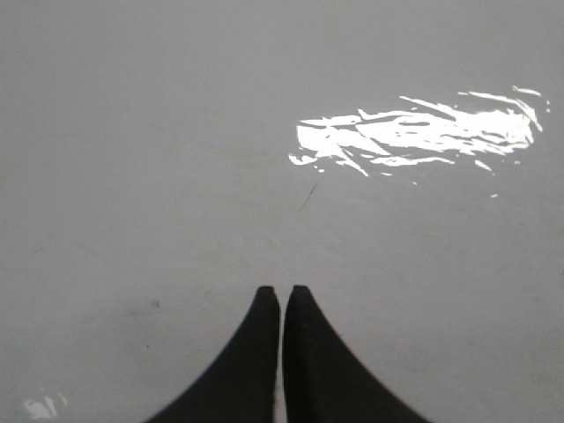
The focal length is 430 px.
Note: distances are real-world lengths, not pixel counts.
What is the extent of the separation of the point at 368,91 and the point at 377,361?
13.9 centimetres

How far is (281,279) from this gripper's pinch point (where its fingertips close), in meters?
0.09

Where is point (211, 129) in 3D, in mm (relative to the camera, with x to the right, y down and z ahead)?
(-38, -34, 231)

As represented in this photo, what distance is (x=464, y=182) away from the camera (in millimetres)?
221

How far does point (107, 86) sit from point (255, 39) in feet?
0.28

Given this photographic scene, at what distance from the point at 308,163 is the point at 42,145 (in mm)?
138

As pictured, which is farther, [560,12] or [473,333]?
[560,12]

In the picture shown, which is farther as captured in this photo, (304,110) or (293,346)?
(304,110)

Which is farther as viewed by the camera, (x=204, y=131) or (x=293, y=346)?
(x=204, y=131)

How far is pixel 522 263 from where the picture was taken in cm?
20.7

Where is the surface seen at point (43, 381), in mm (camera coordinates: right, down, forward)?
(-101, 79, 186)

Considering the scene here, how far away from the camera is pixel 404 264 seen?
0.21m

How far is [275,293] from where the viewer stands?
0.11 metres

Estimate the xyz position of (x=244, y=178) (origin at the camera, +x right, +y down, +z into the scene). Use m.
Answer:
(-0.019, -0.008, 0.220)

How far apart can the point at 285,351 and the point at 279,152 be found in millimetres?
139

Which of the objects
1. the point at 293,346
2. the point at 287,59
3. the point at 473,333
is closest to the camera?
the point at 293,346

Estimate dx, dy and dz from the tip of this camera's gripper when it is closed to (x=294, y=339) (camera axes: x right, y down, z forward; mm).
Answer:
(3, -4, -29)

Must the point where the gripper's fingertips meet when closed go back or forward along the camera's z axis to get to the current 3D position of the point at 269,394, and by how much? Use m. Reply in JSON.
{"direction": "back", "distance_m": 0.048}

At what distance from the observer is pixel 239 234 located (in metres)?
0.21

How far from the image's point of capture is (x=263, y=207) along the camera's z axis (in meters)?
0.21

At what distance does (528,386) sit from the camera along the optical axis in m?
0.19

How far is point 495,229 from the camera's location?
0.698 feet

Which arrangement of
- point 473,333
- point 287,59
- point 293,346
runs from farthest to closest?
point 287,59, point 473,333, point 293,346

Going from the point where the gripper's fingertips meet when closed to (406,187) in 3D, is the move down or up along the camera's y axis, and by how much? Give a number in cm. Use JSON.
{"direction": "up", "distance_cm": 3.6}

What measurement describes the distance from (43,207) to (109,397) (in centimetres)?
9.5

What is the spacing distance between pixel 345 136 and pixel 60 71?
161 mm

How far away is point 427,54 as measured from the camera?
0.818 ft
